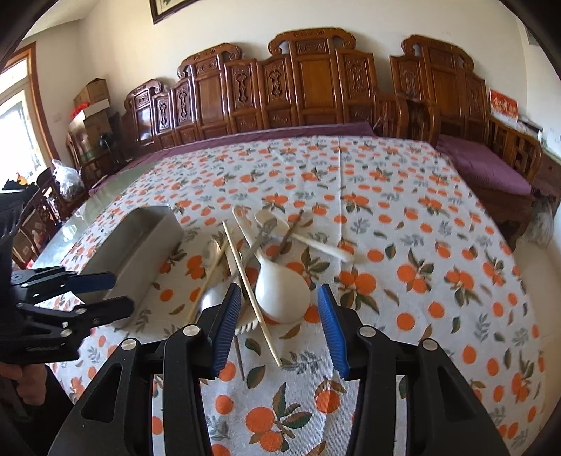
Input: the camera and the surface at <182, 347> more than 30 millimetres apart? Return a boolean.
Output: true
Input: closest to cam between the surface at <195, 269> and the surface at <364, 160>?
Output: the surface at <195, 269>
Input: How much distance separates the camera from the surface at <139, 102>, in mm? Roughly is fine. Spell it out.
Output: one thousand three hundred three millimetres
Input: Which object, the surface at <217, 293> or the surface at <387, 154>, has more distance to the camera?
Output: the surface at <387, 154>
Input: What is the depth value of the surface at <348, 397>, in mm? Roughly is fine. Spell it out.
Output: one hundred thirty-nine millimetres
Input: Give an estimate of the distance between the surface at <139, 102> and the surface at <217, 293>. Answer in mm. Roughly is fine. Spell it out.
Output: one thousand nine hundred ninety-eight millimetres
Input: how far the surface at <364, 160> from the surface at <348, 397>
Answer in mm. Roughly is fine. Spell it out.
Output: four hundred sixty-seven millimetres
